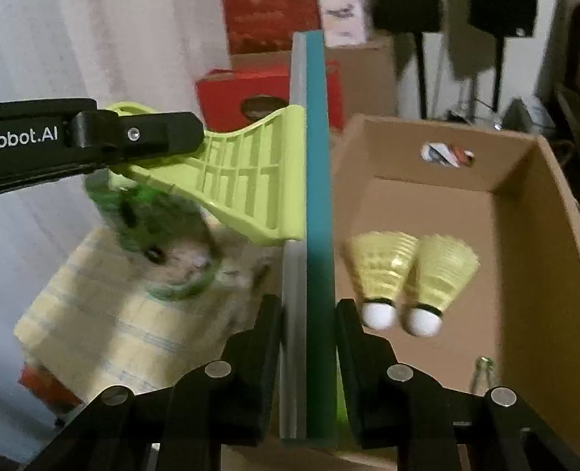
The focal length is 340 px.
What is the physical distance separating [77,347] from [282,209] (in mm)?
324

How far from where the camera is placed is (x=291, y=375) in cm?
11.1

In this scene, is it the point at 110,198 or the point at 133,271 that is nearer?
the point at 110,198

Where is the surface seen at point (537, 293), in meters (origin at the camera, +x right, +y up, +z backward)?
(0.234, -0.059, -0.262)

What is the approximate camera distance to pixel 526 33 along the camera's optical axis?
626mm

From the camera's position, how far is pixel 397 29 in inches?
27.14

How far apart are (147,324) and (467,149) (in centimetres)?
40.9

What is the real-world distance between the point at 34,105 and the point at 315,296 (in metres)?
0.108

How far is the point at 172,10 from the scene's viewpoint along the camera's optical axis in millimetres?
508

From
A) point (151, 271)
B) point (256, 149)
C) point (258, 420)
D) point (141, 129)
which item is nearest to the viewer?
point (258, 420)

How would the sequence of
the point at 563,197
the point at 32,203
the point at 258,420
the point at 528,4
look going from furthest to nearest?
the point at 528,4, the point at 32,203, the point at 563,197, the point at 258,420

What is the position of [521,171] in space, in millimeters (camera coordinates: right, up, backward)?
(279, 74, -340)

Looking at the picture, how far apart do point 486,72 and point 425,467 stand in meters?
1.176

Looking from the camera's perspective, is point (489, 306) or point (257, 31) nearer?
point (489, 306)

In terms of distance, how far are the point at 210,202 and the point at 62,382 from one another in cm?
30.3

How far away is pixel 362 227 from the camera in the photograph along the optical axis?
14.99 inches

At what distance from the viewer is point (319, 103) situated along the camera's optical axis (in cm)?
17.3

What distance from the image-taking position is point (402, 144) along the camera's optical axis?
0.389 m

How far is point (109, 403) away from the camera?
0.064 meters

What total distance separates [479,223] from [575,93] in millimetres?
750

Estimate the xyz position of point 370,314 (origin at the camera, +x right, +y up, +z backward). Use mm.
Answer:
(66, -66, -276)

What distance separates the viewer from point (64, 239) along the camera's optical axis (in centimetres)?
59.4

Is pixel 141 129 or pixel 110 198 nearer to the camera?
pixel 141 129
